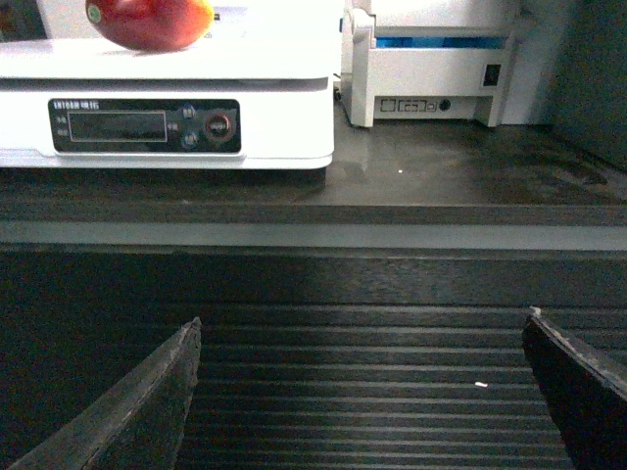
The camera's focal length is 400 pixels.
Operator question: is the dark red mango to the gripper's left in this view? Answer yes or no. Yes.
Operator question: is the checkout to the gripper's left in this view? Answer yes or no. Yes.
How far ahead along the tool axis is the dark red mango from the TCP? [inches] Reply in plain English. 10.5 inches forward.
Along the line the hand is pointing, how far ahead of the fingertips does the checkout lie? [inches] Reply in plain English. 6.8 inches or so.
